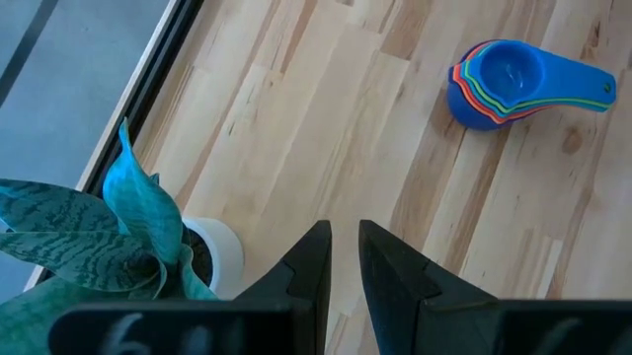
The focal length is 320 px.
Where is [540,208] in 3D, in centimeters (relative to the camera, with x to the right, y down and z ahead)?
(24.3, 3.1, 34.6)

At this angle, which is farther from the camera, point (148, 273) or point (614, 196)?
point (614, 196)

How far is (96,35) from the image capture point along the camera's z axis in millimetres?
1461

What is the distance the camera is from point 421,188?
0.36 m

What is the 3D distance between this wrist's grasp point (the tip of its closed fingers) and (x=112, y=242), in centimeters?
18.9

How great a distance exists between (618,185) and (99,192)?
58.7cm

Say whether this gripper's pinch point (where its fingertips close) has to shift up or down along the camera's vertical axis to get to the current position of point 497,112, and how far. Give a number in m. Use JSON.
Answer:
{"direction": "up", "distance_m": 0.083}

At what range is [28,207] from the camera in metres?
0.21

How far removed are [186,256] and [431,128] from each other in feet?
0.95

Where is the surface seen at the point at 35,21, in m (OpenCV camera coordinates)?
(-1.373, -0.774, 1.537)

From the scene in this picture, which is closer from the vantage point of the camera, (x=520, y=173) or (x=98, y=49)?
(x=520, y=173)

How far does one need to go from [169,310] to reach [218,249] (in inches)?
11.06

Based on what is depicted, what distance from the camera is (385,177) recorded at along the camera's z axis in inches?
14.32

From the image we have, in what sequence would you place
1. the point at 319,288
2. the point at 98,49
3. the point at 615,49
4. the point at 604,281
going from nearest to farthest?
the point at 319,288, the point at 604,281, the point at 615,49, the point at 98,49

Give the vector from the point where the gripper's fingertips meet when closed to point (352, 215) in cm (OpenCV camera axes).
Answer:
(2.8, 2.0, 25.1)

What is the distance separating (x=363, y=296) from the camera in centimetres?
34.7

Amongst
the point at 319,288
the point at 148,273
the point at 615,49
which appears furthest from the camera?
the point at 615,49

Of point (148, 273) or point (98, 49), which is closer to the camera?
point (148, 273)

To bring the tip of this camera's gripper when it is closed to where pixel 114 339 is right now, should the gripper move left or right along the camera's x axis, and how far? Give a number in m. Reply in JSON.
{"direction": "left", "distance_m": 0.033}

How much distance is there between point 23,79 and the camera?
4.890 feet

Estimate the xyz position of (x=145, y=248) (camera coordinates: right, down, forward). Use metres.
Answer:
(-0.129, 0.051, 0.237)

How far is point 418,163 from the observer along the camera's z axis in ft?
1.19

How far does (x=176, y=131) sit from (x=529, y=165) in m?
0.41

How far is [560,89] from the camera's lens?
0.959 feet

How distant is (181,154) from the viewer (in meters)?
0.39

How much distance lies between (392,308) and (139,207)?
17.0 centimetres

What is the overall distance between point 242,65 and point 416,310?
15.45 inches
